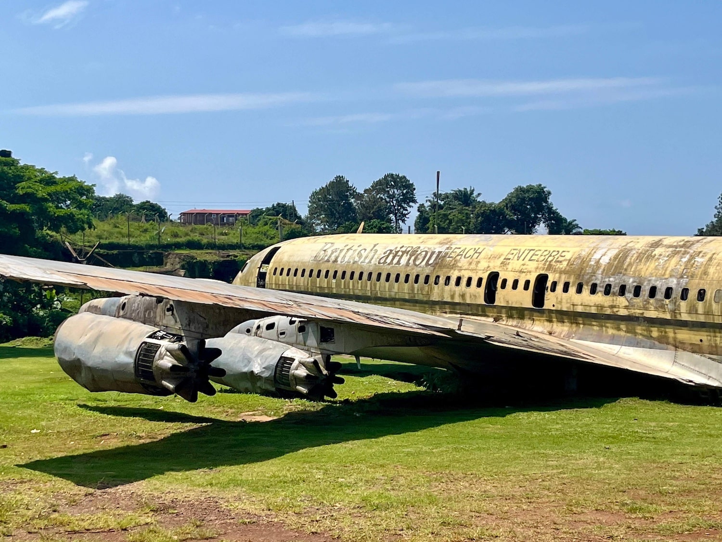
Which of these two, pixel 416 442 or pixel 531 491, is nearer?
pixel 531 491

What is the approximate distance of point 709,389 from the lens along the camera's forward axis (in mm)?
19281

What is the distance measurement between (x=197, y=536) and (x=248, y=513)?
3.08ft

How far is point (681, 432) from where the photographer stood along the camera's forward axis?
15.7 m

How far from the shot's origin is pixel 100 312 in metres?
21.7

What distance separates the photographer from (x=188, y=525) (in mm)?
10000

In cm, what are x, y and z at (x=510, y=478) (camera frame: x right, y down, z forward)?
(194, 268, 1204)

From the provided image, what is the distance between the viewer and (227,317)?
1565cm

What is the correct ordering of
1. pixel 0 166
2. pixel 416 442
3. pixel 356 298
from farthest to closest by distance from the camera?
pixel 0 166 → pixel 356 298 → pixel 416 442

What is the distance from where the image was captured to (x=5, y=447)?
15.0 meters

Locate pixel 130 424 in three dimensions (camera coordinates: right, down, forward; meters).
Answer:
(-4.29, 2.86, 17.36)

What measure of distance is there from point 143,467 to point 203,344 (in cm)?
294

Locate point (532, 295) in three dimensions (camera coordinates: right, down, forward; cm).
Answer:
(431, 62, 2345)

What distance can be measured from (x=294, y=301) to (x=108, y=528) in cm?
869

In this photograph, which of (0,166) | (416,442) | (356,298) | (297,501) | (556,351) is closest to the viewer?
(297,501)

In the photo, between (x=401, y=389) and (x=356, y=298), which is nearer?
(x=401, y=389)

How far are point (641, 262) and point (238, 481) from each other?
1269 centimetres

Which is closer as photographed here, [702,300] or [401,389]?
[702,300]

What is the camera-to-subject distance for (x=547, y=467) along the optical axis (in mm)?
12805

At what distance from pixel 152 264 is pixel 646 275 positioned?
51.3 m

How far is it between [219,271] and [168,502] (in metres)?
57.9

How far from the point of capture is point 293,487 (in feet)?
38.3

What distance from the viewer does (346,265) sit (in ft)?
95.0
